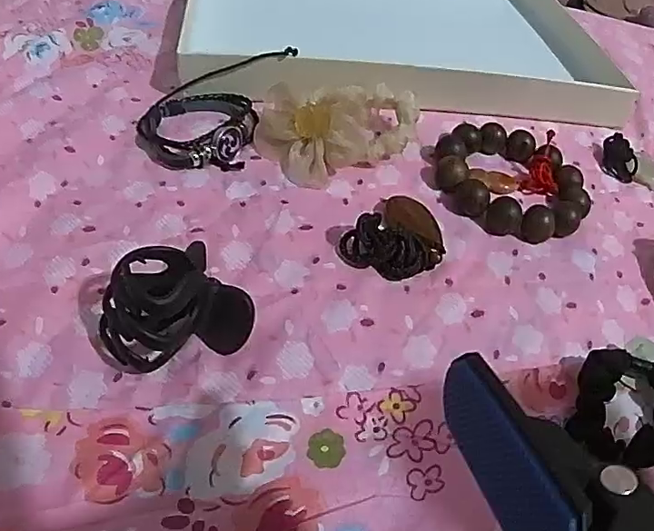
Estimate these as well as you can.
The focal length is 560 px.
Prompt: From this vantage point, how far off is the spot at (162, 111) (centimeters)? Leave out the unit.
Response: 31.5

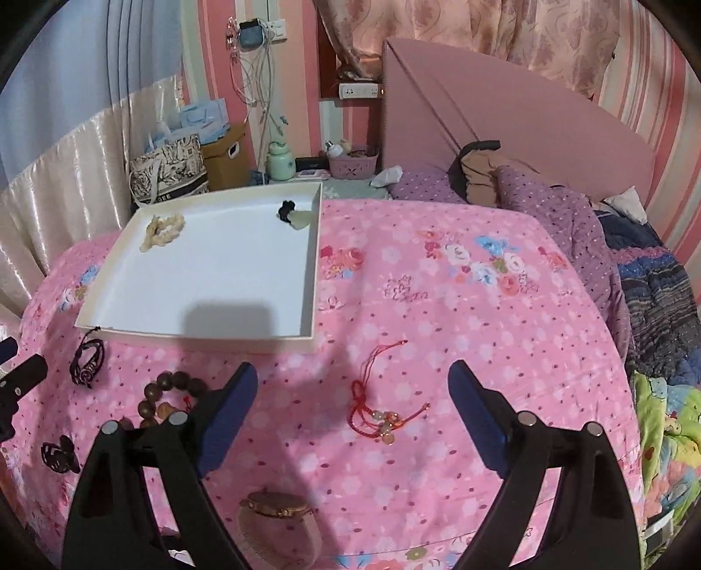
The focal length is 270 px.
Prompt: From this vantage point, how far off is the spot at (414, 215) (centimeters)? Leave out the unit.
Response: 36.0

